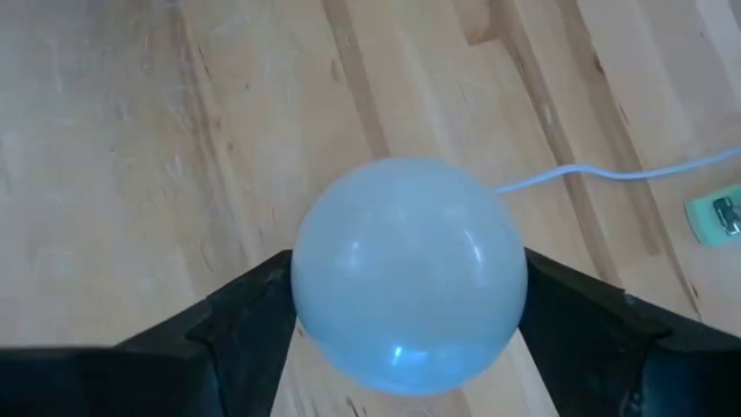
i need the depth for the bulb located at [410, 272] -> 0.084m
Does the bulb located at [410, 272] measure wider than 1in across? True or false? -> true
